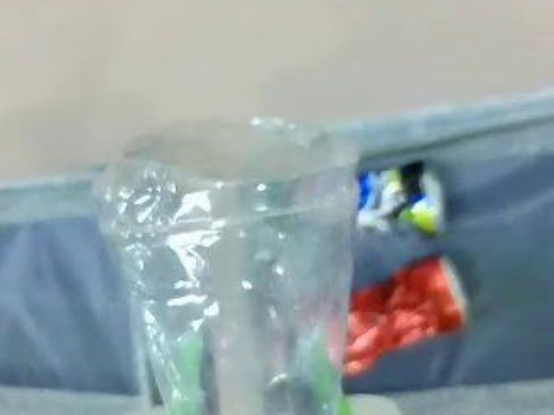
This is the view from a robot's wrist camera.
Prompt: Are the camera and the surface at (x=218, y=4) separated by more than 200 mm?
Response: yes

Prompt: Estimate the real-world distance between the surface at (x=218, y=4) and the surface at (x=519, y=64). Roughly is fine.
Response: approximately 227 mm

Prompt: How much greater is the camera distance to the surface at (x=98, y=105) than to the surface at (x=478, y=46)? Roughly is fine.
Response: approximately 86 mm

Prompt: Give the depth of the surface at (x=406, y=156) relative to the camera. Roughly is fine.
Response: approximately 391 mm

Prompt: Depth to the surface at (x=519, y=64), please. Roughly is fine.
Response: approximately 397 mm

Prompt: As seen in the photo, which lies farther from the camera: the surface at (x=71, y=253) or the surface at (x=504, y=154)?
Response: the surface at (x=71, y=253)

